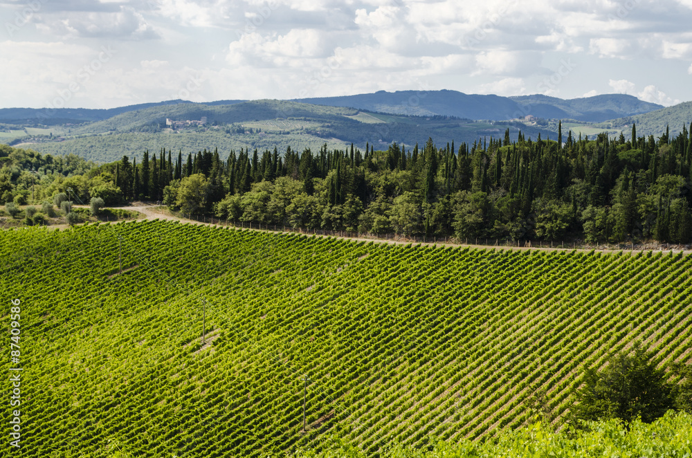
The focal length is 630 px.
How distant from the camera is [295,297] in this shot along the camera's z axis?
64250mm

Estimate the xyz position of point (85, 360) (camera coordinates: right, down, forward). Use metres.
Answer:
(-23.72, 12.00, 57.19)

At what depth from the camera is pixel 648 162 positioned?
262 feet

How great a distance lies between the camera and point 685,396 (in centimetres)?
3441

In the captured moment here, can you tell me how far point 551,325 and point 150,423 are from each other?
3293cm

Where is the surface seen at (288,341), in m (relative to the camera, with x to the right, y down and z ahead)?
(-5.17, 10.18, 56.84)

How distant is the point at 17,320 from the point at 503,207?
54.6 meters

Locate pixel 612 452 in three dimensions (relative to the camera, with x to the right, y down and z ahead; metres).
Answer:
(9.60, 8.03, 22.59)

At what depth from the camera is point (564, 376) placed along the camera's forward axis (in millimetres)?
46062

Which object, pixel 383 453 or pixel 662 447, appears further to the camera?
pixel 383 453

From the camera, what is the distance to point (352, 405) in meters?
47.4

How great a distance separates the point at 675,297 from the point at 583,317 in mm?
7757

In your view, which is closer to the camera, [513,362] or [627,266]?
[513,362]

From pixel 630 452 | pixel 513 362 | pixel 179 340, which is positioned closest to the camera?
pixel 630 452

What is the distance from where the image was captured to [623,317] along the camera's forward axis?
51375mm

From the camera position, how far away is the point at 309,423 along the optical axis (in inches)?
1828

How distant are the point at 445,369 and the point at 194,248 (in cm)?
4096

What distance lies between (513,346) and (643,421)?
16.4 metres

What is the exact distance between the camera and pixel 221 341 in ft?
190

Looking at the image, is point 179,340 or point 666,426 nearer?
point 666,426

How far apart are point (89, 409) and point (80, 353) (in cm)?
1046

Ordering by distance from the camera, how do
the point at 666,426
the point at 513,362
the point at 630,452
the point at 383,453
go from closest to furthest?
the point at 630,452, the point at 666,426, the point at 383,453, the point at 513,362

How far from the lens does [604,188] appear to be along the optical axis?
77.4 meters
